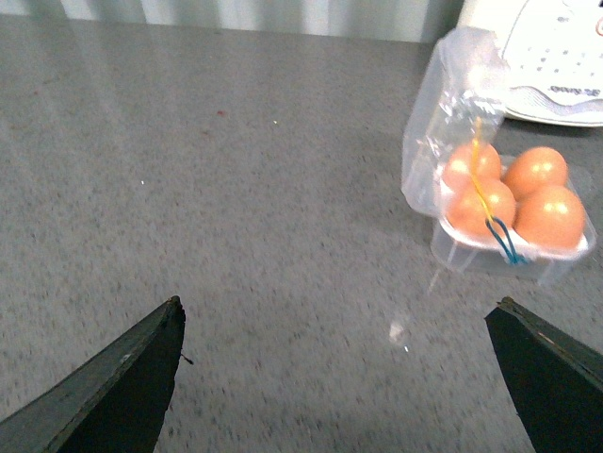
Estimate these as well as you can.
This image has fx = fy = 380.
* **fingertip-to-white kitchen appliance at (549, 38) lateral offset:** 8.6 in to the right
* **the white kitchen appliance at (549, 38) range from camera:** 13.4 in
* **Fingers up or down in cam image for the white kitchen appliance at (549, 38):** Up
